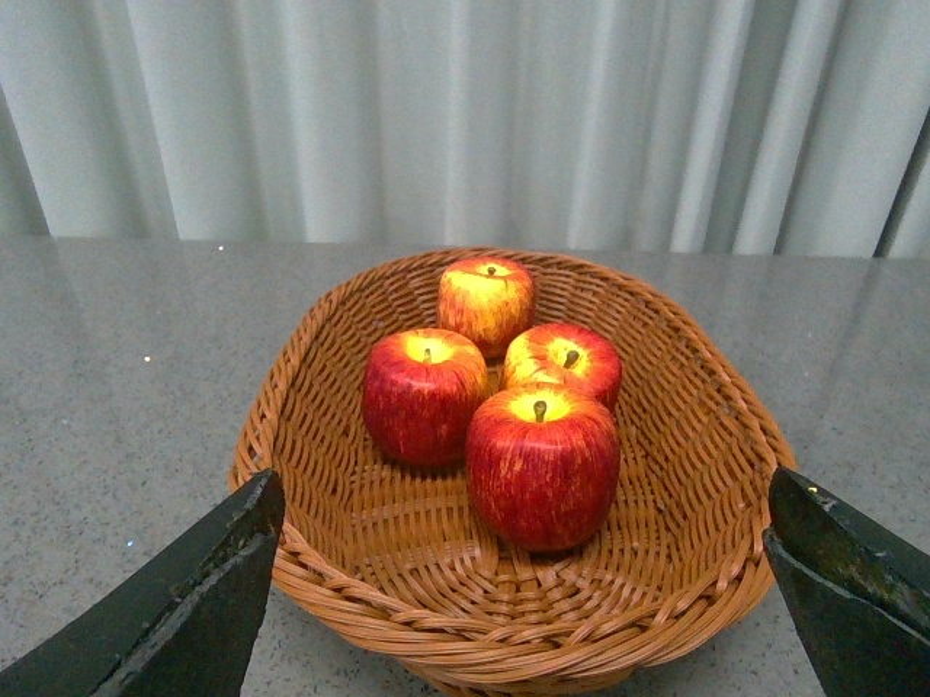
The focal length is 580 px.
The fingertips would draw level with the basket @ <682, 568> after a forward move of 0.09 m.
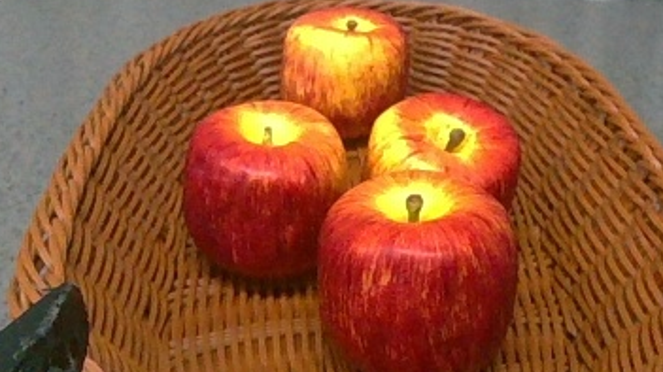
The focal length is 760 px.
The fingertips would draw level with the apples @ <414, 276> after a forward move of 0.10 m.
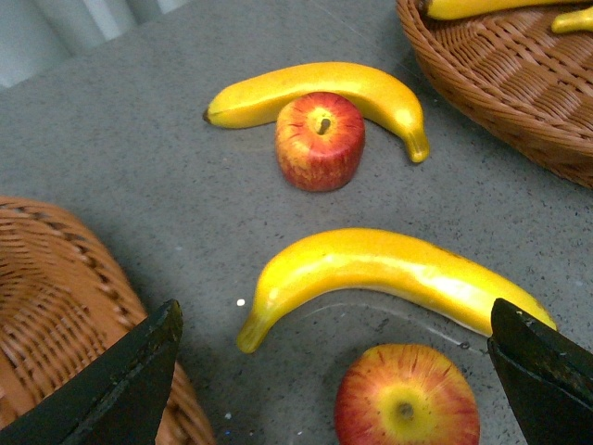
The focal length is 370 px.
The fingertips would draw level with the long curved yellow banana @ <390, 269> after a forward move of 0.10 m.
